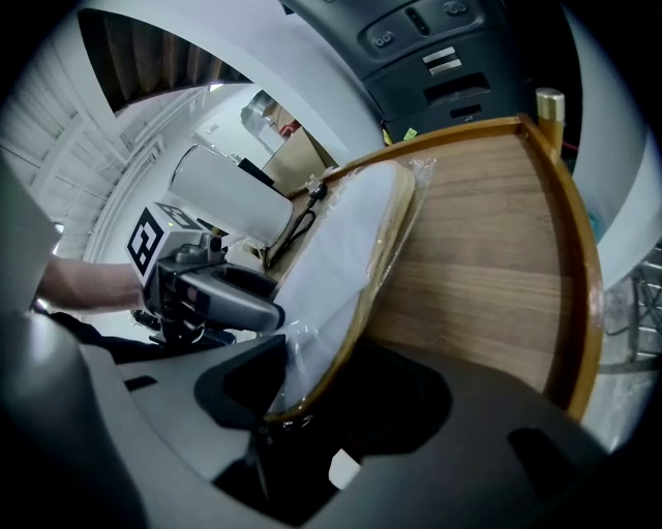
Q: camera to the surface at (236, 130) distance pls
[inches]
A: approximately 92.4 in
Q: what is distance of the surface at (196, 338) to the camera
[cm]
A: approximately 14.0 cm
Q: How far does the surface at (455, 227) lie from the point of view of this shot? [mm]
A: approximately 92 mm
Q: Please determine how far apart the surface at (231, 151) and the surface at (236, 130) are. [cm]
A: approximately 49.1 cm
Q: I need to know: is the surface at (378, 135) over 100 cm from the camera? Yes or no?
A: no
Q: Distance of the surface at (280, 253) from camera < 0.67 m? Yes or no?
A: yes
